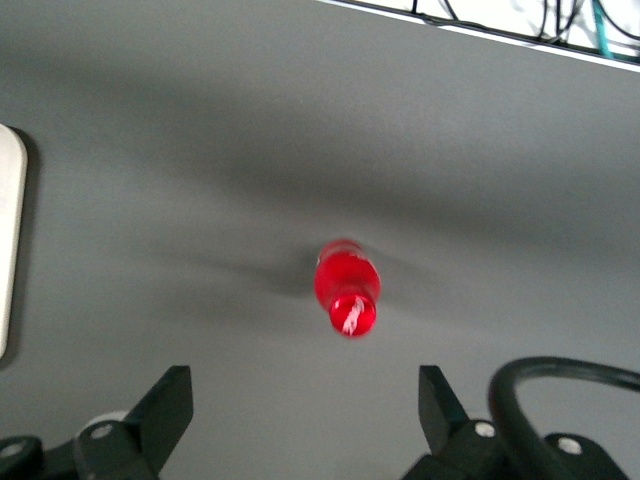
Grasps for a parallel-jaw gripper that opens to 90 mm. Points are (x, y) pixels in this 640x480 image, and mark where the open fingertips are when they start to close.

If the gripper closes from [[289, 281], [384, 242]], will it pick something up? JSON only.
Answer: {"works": false, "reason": "slips"}

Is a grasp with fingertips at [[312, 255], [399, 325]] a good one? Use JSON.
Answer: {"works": true}

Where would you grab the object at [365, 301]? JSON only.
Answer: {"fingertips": [[316, 316], [384, 274]]}

